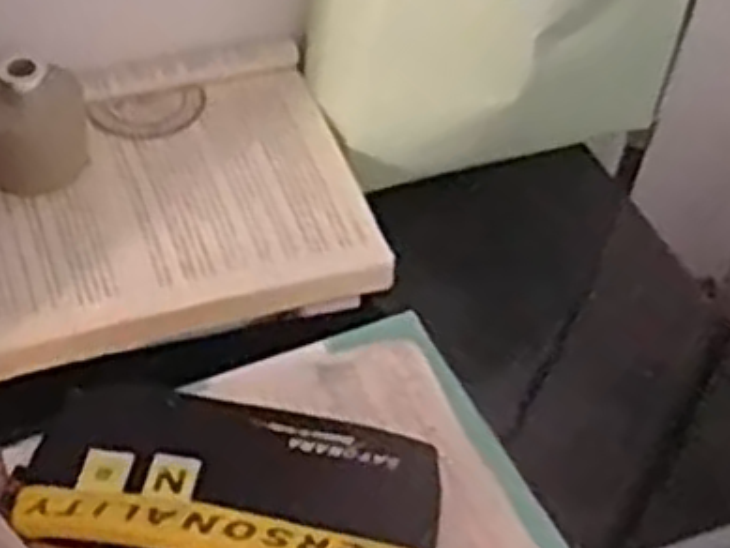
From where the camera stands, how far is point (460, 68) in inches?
28.28

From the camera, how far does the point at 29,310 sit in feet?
2.198

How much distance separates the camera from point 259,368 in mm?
705

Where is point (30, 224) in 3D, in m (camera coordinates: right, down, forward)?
(-0.204, -0.030, 0.710)

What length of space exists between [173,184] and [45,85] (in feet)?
0.335

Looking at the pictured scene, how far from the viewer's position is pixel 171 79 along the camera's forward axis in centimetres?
79.1

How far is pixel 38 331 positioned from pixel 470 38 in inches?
11.99

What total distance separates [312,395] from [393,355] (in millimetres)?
56

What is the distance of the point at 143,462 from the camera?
625mm

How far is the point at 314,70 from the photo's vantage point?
79.9cm

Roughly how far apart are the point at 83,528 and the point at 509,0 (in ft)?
1.226

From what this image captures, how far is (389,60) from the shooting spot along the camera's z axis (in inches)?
29.20

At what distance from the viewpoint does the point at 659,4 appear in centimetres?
78.7

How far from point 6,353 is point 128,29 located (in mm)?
241

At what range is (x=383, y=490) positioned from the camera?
0.632m

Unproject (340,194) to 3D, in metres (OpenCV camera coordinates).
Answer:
(-0.016, -0.052, 0.761)

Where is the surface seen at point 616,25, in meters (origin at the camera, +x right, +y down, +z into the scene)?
(0.162, -0.161, 0.771)
